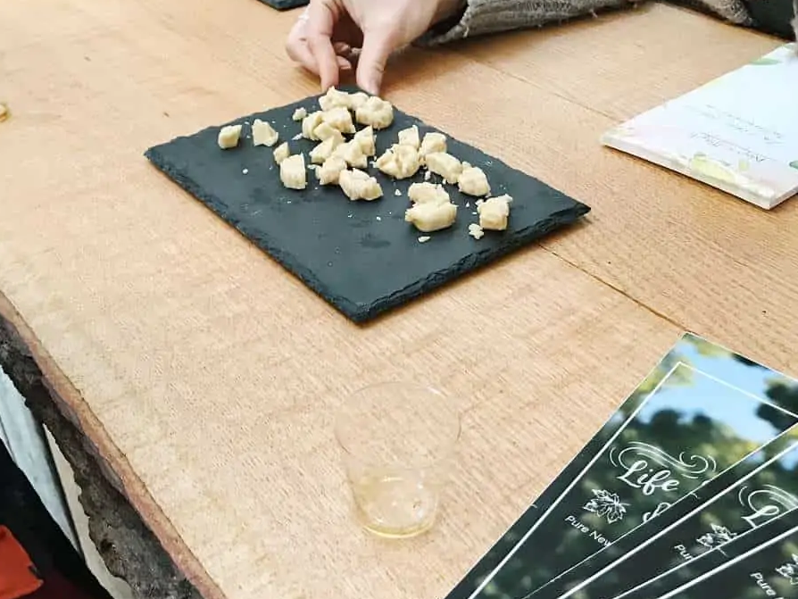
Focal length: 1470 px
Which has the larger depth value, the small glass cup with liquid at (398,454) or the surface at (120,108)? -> The surface at (120,108).
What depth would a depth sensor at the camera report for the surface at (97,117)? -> 77.7 cm.
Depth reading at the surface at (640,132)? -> 72.7 cm.
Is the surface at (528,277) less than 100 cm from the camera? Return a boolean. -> True
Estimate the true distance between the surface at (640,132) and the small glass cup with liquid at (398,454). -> 25.3 cm.
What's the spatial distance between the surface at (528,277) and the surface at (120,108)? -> 26.7 cm.
